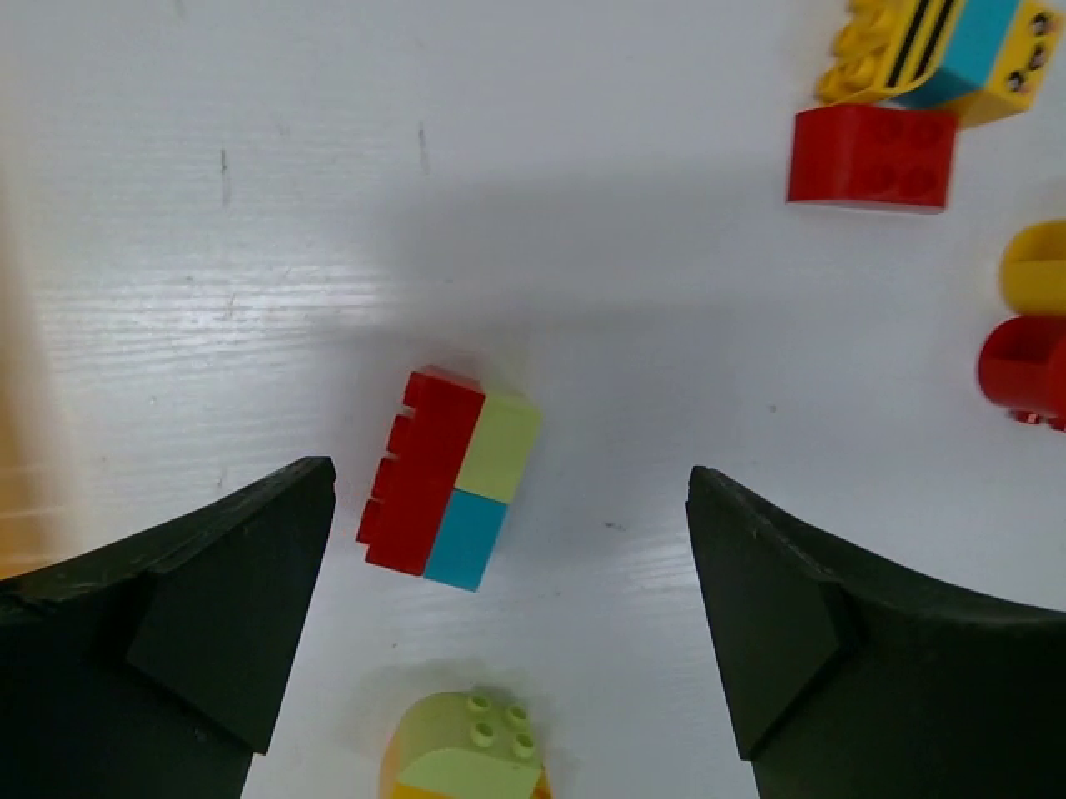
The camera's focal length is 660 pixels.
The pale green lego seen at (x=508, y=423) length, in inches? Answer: I make the pale green lego seen at (x=508, y=423) about 1.4 inches.
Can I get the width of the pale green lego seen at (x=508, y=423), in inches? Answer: Somewhere near 0.7 inches.
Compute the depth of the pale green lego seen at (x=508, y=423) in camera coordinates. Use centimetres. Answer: Maybe 20.9 centimetres.
